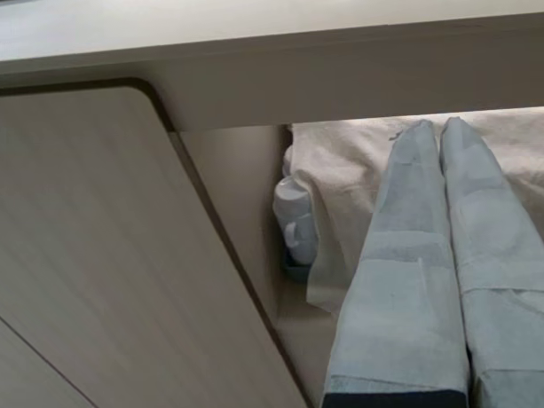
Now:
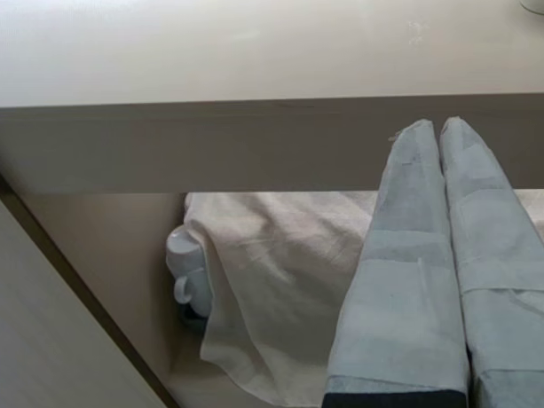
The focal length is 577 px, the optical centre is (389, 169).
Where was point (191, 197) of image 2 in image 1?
[291, 151]
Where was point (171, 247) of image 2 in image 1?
[280, 194]
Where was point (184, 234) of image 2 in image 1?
[291, 183]
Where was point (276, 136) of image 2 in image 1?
[426, 57]
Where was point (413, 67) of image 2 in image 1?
out of view
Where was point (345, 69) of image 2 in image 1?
out of view
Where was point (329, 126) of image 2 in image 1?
[475, 44]
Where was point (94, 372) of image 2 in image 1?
[215, 313]
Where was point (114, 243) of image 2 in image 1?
[238, 188]
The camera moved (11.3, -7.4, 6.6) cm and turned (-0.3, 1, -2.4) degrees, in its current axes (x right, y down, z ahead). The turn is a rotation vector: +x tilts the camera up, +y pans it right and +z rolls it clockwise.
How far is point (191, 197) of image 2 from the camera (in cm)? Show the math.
In image 1: (291, 151)
Lens distortion: small
With the camera's turn undone = (291, 151) rotated by (0.3, -1, 2.4) degrees = (281, 144)
Parallax in x = 281 - 191 = 90 px
Pixels from centre = 281 - 389 = -108 px
Depth = (focal length × move right - pixels from centre × move ahead) / parallax = (577 × 11.3 - (-108) × 6.6) / 90 = (6520.1 - (-712.8)) / 90 = 7232.9 / 90 = 80.4 cm
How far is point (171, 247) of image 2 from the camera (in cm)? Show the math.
In image 1: (280, 194)
Lens distortion: small
With the camera's turn undone = (280, 194) rotated by (0.3, -1, 2.4) degrees = (269, 186)
Parallax in x = 269 - 171 = 98 px
Pixels from centre = 269 - 389 = -120 px
Depth = (focal length × move right - pixels from centre × move ahead) / parallax = (577 × 11.3 - (-120) × 6.6) / 98 = (6520.1 - (-792)) / 98 = 7312.1 / 98 = 74.6 cm
